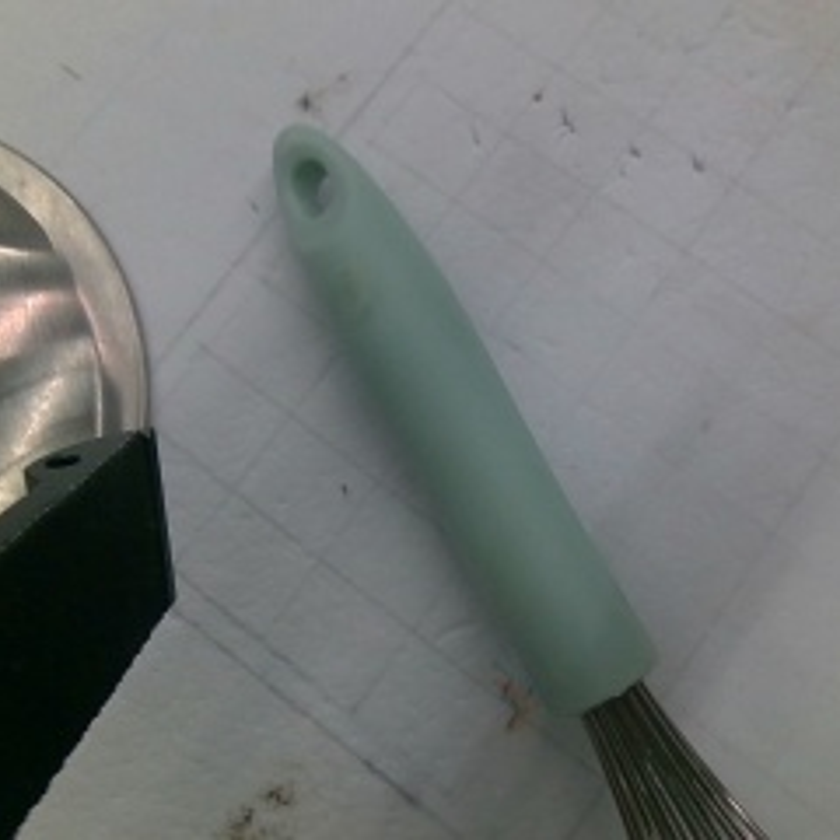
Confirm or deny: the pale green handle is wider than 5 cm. no
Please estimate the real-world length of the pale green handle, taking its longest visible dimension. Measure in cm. approximately 12.4 cm
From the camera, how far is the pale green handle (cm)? approximately 12.7 cm
